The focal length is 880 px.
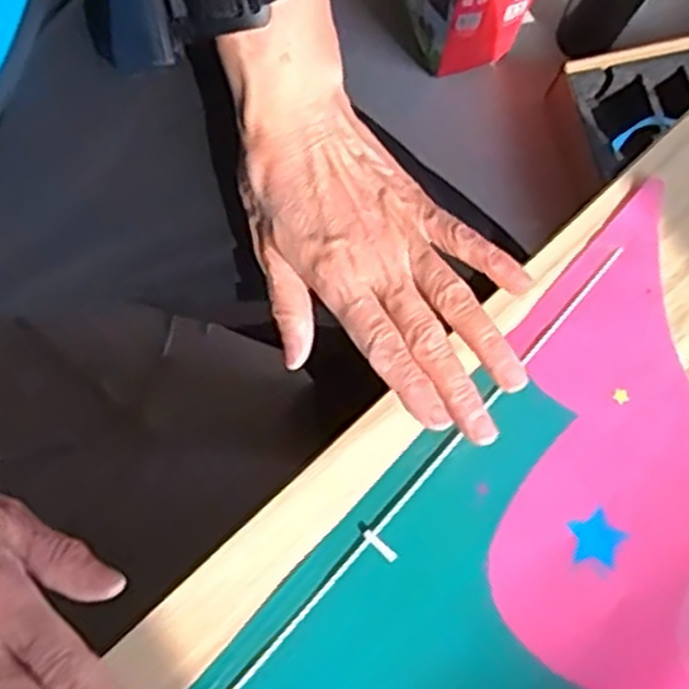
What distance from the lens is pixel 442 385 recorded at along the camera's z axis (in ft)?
1.271

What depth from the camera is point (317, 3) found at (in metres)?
0.367

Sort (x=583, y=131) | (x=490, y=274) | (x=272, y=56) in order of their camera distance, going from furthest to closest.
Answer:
(x=583, y=131), (x=490, y=274), (x=272, y=56)

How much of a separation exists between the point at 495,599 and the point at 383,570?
52mm

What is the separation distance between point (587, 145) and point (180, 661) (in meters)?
0.783

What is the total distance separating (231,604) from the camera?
1.309 ft

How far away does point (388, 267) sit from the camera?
0.390m

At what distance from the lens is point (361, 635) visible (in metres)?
0.403

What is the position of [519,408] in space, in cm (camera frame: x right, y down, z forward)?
(8.3, 3.0, 42.7)

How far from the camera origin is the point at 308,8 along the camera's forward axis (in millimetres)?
364

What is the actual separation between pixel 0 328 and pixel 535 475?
23.86 inches

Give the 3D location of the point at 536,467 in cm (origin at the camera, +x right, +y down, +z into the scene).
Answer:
(9.0, 5.8, 42.7)

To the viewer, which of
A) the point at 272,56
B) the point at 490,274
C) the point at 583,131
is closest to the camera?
the point at 272,56

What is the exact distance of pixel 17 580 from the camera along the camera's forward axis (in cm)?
33.8

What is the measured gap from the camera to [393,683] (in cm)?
39.5

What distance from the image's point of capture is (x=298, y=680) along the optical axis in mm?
399

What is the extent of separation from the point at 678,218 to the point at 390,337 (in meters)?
0.177

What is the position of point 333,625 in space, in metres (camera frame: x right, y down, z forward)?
(-0.006, 0.126, 0.405)

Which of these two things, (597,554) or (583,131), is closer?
(597,554)

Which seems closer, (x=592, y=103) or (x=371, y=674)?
(x=371, y=674)

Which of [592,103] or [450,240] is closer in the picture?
[450,240]

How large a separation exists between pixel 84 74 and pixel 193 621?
261mm

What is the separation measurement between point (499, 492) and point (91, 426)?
56.6 centimetres
